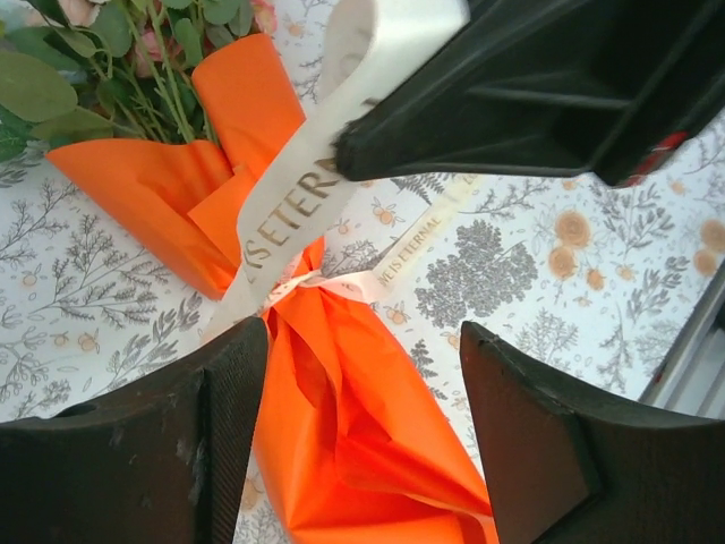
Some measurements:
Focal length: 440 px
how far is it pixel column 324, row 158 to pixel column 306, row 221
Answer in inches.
~1.0 in
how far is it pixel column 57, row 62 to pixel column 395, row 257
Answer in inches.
~12.4 in
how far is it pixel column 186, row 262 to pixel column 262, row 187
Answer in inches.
~8.7 in
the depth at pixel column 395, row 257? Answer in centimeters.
~40.7 cm
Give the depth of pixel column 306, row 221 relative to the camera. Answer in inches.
~5.2 in
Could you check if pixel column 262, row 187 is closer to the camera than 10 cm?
no
